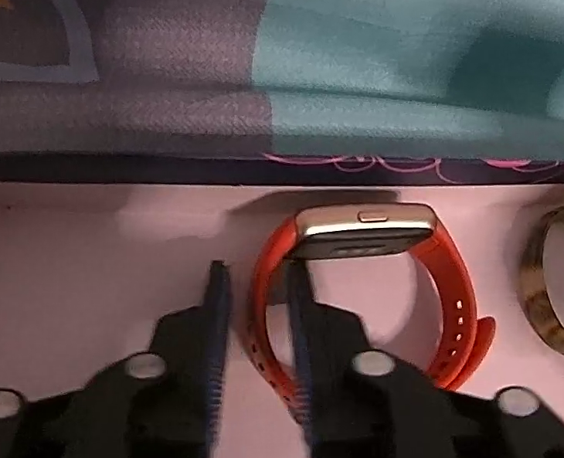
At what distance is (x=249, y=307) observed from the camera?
121 mm

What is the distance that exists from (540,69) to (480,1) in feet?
0.198

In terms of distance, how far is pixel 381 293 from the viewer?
0.144m

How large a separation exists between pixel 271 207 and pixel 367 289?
3.9 cm

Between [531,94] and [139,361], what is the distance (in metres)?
0.228

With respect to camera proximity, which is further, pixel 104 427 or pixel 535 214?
pixel 535 214

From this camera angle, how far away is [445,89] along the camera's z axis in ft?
0.692

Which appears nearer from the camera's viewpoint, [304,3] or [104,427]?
[104,427]

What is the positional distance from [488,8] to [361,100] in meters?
0.070

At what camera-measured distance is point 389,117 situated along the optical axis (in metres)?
0.174

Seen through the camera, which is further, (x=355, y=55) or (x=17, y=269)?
(x=355, y=55)

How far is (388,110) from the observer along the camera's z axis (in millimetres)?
181

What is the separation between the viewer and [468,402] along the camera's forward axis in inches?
3.04

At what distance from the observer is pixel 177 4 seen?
0.512 ft

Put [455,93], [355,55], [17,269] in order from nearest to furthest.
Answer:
[17,269], [355,55], [455,93]

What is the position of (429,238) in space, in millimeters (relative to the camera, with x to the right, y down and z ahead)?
(43, 4, 135)

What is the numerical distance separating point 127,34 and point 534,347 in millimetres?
194

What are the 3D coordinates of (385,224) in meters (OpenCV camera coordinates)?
(0.028, -0.001, 0.126)

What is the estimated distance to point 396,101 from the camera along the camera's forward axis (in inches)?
7.57

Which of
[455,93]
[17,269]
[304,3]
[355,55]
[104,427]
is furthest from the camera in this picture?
[455,93]

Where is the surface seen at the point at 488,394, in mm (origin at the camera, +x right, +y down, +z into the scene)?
(68, 57, 140)

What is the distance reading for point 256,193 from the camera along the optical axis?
12.9cm

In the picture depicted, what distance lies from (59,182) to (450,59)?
0.168 meters
